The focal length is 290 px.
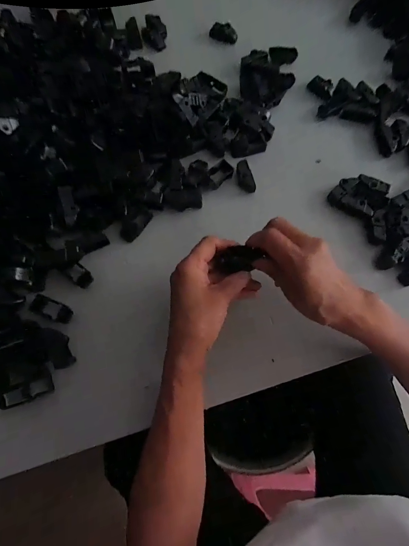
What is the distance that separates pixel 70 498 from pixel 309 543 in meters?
0.398

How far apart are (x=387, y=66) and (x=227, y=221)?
0.374 m

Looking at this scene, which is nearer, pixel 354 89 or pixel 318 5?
pixel 354 89

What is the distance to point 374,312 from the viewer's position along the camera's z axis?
277 mm

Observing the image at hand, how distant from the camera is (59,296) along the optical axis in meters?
0.350

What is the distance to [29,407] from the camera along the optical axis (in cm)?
31.9

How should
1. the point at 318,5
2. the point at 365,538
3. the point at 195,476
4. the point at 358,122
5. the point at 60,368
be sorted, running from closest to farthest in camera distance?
the point at 365,538, the point at 195,476, the point at 60,368, the point at 358,122, the point at 318,5

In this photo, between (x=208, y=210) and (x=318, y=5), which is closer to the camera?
(x=208, y=210)

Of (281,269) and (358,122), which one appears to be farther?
(358,122)

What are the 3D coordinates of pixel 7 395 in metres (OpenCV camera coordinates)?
(-0.209, 0.130, 0.314)

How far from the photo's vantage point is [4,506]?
1.259ft

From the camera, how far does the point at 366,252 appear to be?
379 millimetres

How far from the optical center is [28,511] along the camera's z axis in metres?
0.410

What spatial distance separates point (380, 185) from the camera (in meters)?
0.387

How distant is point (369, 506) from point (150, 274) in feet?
0.979

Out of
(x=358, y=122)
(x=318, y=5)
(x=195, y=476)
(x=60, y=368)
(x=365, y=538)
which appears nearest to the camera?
(x=365, y=538)

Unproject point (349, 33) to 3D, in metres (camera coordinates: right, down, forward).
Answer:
(0.247, -0.408, 0.488)

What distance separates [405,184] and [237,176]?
0.769 feet

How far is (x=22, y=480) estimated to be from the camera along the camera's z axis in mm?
413

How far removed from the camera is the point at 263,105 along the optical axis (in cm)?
42.2

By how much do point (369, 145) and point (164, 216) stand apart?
318 mm

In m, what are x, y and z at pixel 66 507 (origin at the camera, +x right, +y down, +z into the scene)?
(-0.213, 0.360, 0.456)

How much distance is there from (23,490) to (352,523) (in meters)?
0.422
